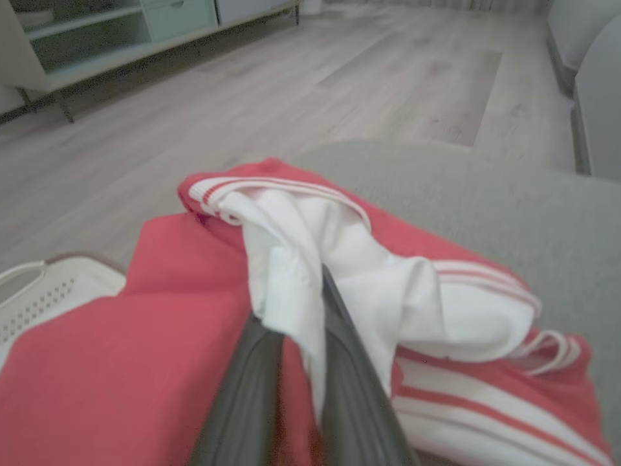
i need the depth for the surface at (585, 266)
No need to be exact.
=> ~17cm.
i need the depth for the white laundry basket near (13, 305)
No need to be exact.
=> ~49cm.
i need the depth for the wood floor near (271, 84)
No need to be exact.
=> ~151cm.
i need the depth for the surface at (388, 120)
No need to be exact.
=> ~119cm.
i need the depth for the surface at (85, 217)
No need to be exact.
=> ~82cm.
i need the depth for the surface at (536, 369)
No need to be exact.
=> ~11cm.
